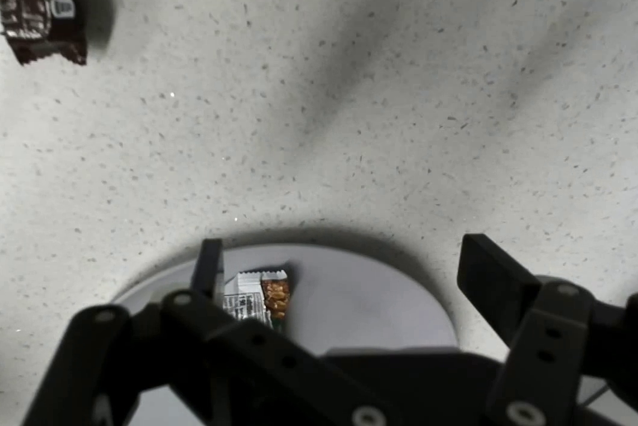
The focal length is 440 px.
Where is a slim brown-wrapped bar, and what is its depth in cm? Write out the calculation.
Position in the image: (42, 15)
Edges: (3, 28), (84, 28)
Apparent size = 84 - 3 = 81 px
True size ≈ 3.0 cm
Depth = focal length × true size / apparent size = 440 × 3.0 / 81 = 16.3 cm
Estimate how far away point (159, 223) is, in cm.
24.0
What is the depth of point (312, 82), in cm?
21.0
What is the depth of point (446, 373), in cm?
8.7
